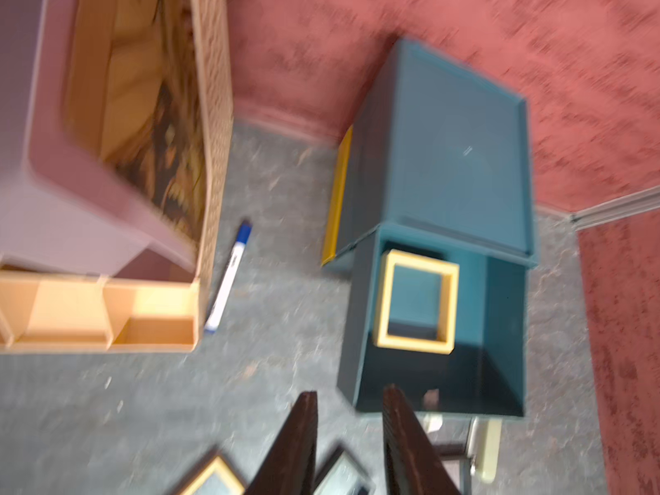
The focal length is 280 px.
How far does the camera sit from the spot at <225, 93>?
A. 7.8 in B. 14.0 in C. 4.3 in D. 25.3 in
B

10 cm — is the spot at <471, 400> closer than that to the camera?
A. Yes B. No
B

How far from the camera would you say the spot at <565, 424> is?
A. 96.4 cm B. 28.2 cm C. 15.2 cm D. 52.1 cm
D

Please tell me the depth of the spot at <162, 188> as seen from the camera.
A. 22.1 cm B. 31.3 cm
A

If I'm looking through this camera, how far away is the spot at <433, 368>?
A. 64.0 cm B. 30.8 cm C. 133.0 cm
B

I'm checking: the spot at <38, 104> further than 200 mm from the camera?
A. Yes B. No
B

